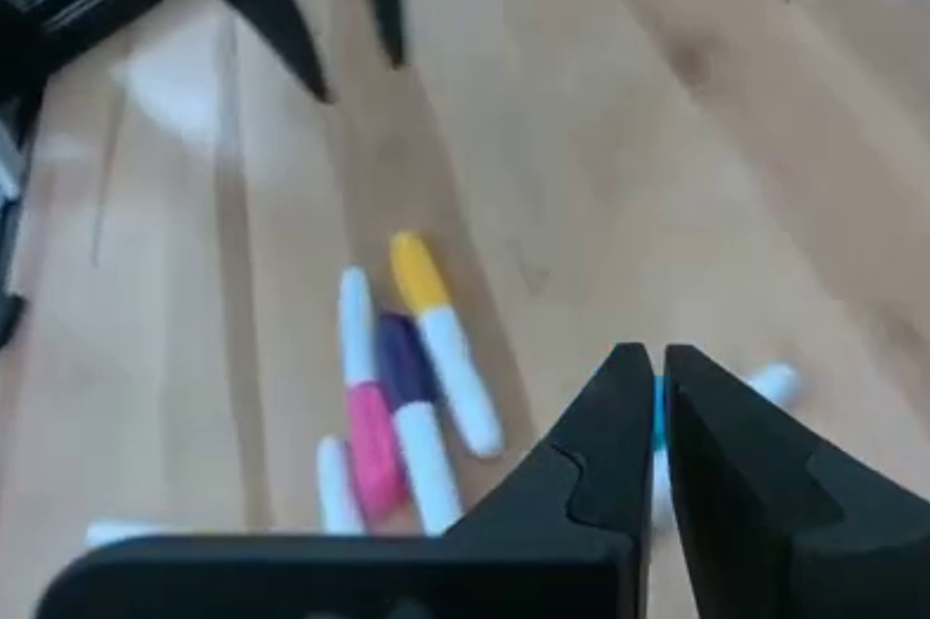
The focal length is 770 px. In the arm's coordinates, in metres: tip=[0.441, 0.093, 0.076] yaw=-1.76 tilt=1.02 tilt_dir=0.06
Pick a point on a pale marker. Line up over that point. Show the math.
Pale marker: at (418, 279)
Where the gripper would land: (768, 523)
Offset right in the image ≈ -0.098 m
Offset up in the image ≈ 0.083 m
Image right, in the arm's axes = (cos(yaw), sin(yaw)) = (cos(-1.76), sin(-1.76)) = (-0.188, -0.982)
Image up, in the arm's axes = (-sin(yaw), cos(yaw)) = (0.982, -0.188)
Move = offset right × image right + offset up × image up = -0.098 × (-0.188, -0.982) + 0.083 × (0.982, -0.188) = (0.100, 0.081) m
New position = tip + move = (0.441, 0.093) + (0.100, 0.081) = (0.541, 0.174) m
Length of the move = √(0.100² + 0.081²) = 0.129 m
Lined up before moving (within 0.02 m)? 0.129 ≥ 0.02, so no
